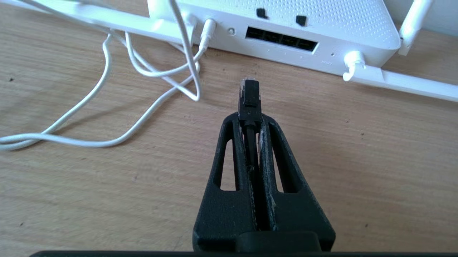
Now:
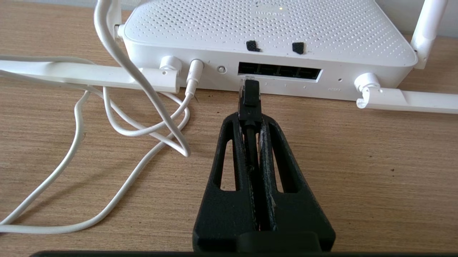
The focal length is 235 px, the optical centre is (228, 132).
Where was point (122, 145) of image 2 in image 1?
[140, 85]
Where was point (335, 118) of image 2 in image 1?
[324, 88]
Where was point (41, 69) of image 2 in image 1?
[71, 8]
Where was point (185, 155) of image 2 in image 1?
[194, 100]
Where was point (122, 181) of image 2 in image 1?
[140, 114]
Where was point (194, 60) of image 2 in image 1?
[209, 19]
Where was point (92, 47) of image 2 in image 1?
out of view
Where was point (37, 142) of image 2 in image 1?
[65, 74]
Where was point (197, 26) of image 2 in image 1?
out of view
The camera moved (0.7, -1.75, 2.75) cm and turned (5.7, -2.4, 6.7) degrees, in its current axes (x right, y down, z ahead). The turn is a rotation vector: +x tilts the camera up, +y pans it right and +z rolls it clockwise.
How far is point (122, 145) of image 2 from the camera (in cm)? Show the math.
In image 1: (140, 85)
Lens distortion: small
With the camera's turn undone = (140, 85) rotated by (-5.7, 2.4, -6.7) degrees = (149, 119)
Parallax in x = 149 - 122 = 27 px
Pixels from centre = 149 - 228 = -79 px
Depth = (focal length * move right - pixels from centre * move ahead) / parallax = (235 * 0.7 - (-79) * 2.75) / 27 = (164.5 - (-217.25)) / 27 = 381.75 / 27 = 14.1 cm
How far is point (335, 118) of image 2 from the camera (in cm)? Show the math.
In image 1: (324, 88)
Lens distortion: small
With the camera's turn undone = (324, 88) rotated by (-5.7, 2.4, -6.7) degrees = (330, 100)
Parallax in y = 100 - 118 = -18 px
Pixels from centre = 100 - 132 = -32 px
Depth = (focal length * move down - pixels from centre * move ahead) / parallax = (235 * (-1.75) - (-32) * 2.75) / (-18) = (-411.25 - (-88)) / (-18) = -323.25 / (-18) = 18.0 cm
